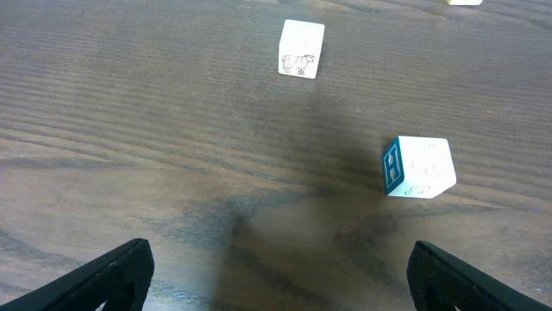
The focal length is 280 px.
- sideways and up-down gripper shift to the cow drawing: Right: 1.1 centimetres, up: 4.3 centimetres
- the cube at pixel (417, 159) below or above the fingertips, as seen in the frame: Above
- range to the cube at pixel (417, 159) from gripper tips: 11.3 centimetres
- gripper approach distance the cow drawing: 15.3 centimetres
